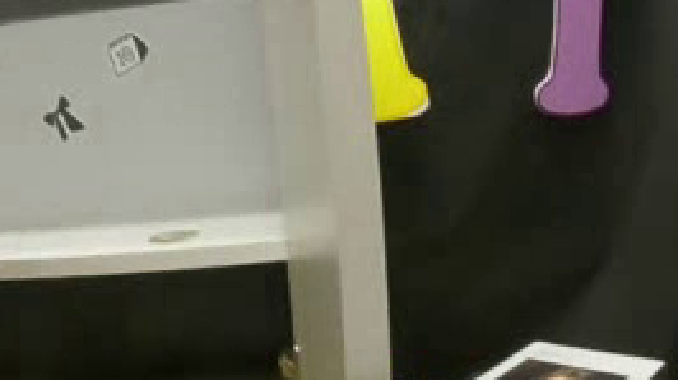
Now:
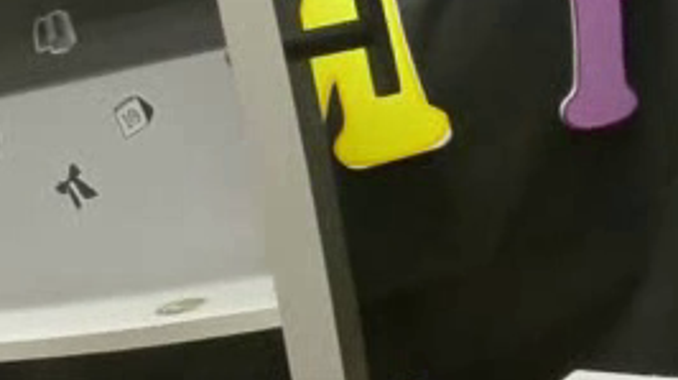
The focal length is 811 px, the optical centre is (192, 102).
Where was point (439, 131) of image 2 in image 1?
[419, 99]
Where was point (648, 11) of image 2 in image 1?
[628, 9]
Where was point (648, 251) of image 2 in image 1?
[609, 238]
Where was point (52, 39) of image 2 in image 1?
out of view
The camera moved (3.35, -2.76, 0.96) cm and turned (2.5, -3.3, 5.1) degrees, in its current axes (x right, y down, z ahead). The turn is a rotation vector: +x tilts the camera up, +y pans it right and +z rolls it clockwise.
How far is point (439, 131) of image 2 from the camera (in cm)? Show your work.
Same point in image 1: (419, 99)
Lens distortion: too large to triangulate
Depth: about 92.8 cm
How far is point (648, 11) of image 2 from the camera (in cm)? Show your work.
Same point in image 1: (628, 9)
Lens distortion: too large to triangulate
Depth: about 100.5 cm
